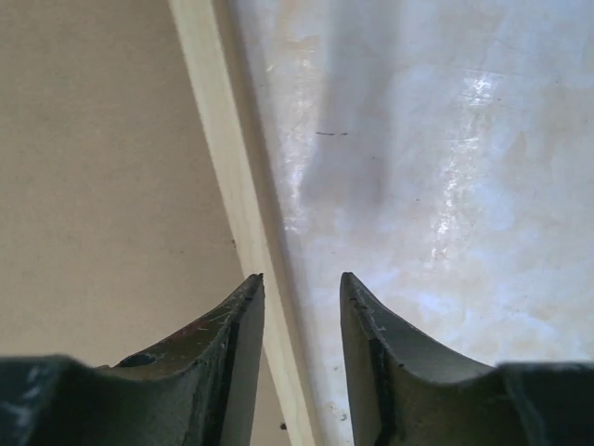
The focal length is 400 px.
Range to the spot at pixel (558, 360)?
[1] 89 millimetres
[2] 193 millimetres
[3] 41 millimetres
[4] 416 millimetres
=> [2]
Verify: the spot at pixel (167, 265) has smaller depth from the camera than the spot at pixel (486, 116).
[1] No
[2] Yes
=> [1]
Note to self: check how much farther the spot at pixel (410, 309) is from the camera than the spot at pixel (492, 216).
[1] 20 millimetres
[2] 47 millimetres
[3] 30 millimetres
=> [3]
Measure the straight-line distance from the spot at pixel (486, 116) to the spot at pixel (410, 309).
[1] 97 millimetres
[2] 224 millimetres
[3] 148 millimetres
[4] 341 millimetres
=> [1]
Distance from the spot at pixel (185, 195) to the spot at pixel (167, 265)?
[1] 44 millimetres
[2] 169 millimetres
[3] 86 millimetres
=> [1]
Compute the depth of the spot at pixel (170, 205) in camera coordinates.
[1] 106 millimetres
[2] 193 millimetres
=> [2]
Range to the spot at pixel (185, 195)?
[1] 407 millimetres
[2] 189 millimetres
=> [2]
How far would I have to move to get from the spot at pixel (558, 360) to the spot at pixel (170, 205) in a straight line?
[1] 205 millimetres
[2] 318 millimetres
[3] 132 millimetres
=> [1]
